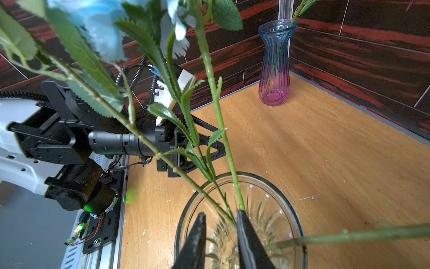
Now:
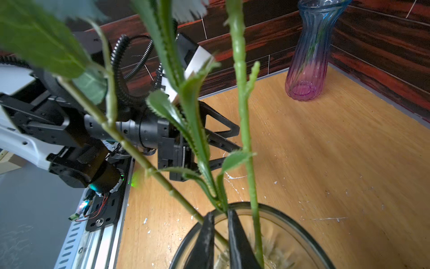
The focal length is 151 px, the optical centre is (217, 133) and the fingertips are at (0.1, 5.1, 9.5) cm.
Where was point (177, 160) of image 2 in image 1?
[173, 160]
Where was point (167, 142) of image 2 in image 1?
[164, 145]
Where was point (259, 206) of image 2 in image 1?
[237, 174]
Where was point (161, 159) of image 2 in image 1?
[159, 161]
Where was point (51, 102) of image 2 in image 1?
[60, 124]
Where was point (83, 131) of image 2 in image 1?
[88, 147]
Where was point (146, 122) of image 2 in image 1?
[144, 133]
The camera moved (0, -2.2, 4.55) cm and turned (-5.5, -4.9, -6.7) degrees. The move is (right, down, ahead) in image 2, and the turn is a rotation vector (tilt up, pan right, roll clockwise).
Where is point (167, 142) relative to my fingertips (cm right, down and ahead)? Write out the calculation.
In image 1: (164, 145)
Lens distortion: small
Corrected for the turn = (164, 145) rotated by (5.5, 4.9, 6.7) degrees = (178, 125)
Parallax in y = 125 - 142 = -17 px
Pixels from centre = 125 - 133 = -8 px
Depth = (focal length × move down - pixels from centre × move ahead) / parallax = (151 × (-2.2) - (-8) × 4.55) / (-17) = (-332.2 - (-36.4)) / (-17) = -295.8 / (-17) = 17.4 cm
Right of the camera = (x - centre x) × depth / focal length = (167 - 217) × 17.4 / 151 = -5.8 cm
Down from the camera = (y - centre y) × depth / focal length = (142 - 133) × 17.4 / 151 = 1.0 cm
Offset = (right, down, depth) - fingertips = (-5.8, 1.0, 17.4) - (0.1, 5.1, 9.5) = (-5.9, -4.1, 7.9) cm
Between the fingers? no
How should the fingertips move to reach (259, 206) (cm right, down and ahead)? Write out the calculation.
In image 1: (237, 174)
Lens distortion: small
Corrected for the turn = (237, 174) rotated by (5.5, 4.9, 6.7) degrees = (246, 162)
Parallax in y = 162 - 206 = -44 px
Pixels from centre = 162 - 133 = 29 px
Depth = (focal length × move down - pixels from centre × move ahead) / parallax = (151 × (-2.2) - 29 × 4.55) / (-44) = (-332.2 - 131.95) / (-44) = -464.15 / (-44) = 10.5 cm
Right of the camera ≈ 2.9 cm
Down from the camera ≈ 4.8 cm
Offset = (right, down, depth) - fingertips = (2.9, 4.8, 10.5) - (0.1, 5.1, 9.5) = (2.8, -0.3, 1.0) cm
Between the fingers? maybe
